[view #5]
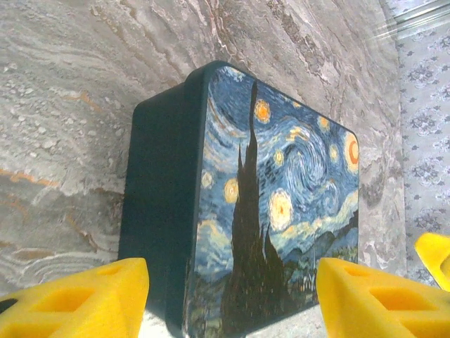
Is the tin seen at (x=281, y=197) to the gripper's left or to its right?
right
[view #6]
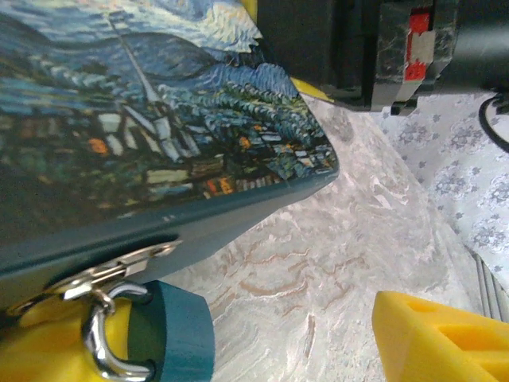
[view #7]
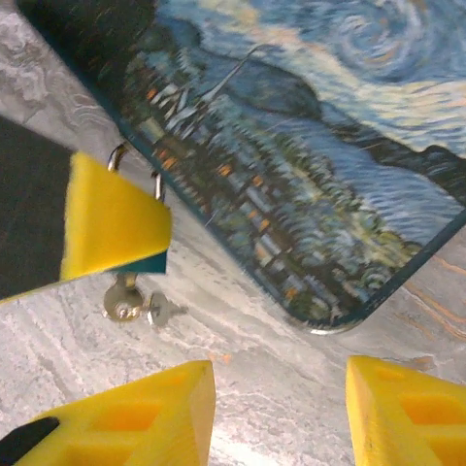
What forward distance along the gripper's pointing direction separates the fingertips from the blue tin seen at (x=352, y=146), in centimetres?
2.8
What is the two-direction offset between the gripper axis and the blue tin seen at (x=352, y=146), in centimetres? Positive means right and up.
(1.9, 5.1)
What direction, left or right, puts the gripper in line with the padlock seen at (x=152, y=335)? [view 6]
left
